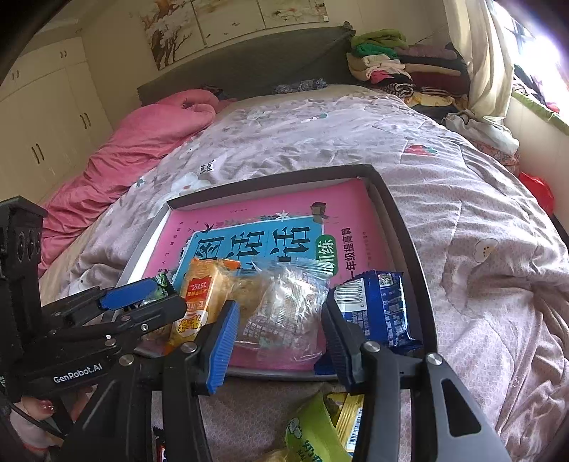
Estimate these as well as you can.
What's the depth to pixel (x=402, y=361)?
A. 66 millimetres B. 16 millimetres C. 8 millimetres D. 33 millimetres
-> A
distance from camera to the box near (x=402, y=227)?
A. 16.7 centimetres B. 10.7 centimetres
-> A
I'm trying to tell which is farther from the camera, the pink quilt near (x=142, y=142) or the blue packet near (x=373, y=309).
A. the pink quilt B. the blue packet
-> A
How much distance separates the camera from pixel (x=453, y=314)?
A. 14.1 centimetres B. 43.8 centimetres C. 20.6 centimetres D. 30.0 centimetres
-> A
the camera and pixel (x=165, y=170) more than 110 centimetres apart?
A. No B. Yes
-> A
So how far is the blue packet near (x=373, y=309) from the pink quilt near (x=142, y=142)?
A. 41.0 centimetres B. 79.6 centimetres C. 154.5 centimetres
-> B
